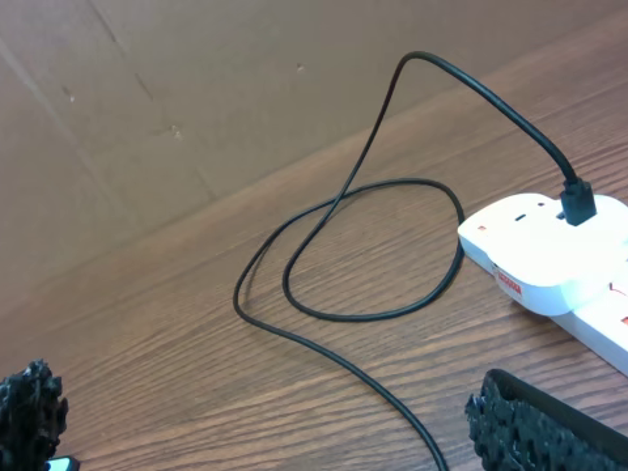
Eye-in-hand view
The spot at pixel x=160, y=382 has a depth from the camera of 36.0 cm.
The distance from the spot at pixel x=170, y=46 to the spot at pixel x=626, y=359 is 54.1 cm.
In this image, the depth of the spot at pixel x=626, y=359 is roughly 21.3 cm.
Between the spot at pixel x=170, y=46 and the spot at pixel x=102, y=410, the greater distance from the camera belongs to the spot at pixel x=170, y=46.
